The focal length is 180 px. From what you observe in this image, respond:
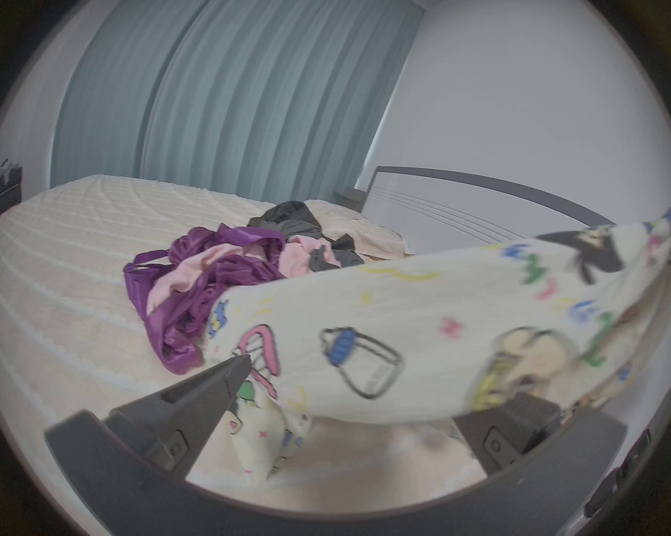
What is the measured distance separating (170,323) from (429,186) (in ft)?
3.06

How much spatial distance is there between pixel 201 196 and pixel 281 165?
678mm

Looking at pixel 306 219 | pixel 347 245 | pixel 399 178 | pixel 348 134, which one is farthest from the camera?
pixel 348 134

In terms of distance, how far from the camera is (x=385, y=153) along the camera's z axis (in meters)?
1.13

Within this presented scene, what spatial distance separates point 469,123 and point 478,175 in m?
0.30

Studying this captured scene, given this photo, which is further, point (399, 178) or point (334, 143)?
point (334, 143)

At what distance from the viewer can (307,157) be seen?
1266 millimetres

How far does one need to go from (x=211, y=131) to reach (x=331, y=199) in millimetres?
1092

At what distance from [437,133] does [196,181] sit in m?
1.58

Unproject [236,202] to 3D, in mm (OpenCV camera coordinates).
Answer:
(-494, -332, 819)

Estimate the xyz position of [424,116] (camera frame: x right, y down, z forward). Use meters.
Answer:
(0.524, -0.890, 0.798)

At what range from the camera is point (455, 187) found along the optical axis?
0.60 m

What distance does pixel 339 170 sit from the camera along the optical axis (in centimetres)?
142.3

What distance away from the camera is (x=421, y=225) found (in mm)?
738

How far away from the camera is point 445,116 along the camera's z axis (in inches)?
26.02

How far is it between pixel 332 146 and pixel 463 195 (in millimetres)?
1142

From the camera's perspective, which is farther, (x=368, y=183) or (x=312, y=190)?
(x=312, y=190)

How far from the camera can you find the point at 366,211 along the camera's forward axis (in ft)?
3.88

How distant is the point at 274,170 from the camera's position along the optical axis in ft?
3.96

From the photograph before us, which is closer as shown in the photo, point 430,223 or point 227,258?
point 227,258

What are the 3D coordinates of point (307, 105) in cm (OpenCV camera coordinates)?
(-19.4, -116.9, 102.8)

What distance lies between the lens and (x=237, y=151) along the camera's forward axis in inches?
41.37

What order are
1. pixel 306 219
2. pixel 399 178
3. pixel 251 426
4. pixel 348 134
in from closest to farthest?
pixel 251 426, pixel 306 219, pixel 399 178, pixel 348 134
